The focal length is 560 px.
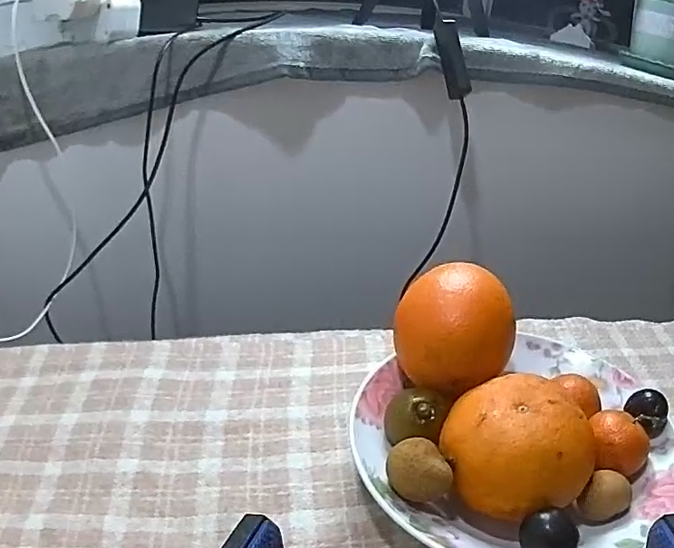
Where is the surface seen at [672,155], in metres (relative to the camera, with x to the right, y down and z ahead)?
(0.333, -0.136, 0.490)

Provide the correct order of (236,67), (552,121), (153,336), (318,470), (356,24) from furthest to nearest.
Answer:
(153,336) → (356,24) → (552,121) → (236,67) → (318,470)

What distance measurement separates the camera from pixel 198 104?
459mm

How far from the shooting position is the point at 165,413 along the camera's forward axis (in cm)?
31.3

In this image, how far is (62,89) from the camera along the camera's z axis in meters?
0.431

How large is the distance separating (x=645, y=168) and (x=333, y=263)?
1.076 ft

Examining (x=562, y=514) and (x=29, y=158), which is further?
(x=29, y=158)

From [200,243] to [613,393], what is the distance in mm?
384

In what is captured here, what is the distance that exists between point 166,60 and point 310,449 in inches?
13.18

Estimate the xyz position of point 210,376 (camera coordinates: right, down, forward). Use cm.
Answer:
(-8.1, 6.1, 34.4)

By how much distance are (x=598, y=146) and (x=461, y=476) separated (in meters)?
0.393

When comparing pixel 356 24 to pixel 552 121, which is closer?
pixel 552 121

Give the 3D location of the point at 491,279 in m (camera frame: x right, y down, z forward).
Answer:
(0.079, 0.002, 0.281)

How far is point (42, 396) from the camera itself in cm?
32.3

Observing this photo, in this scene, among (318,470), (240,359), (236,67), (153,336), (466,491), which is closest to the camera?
(466,491)

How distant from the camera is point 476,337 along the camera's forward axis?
26.0cm

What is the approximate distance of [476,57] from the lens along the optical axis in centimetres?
44.2

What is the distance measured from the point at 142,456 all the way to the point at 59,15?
0.384m

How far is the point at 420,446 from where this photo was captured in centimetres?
22.8

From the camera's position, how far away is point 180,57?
0.430 meters

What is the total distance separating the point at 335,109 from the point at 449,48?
108 mm

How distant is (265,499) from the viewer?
0.850 feet

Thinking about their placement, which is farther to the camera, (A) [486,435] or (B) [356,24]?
(B) [356,24]
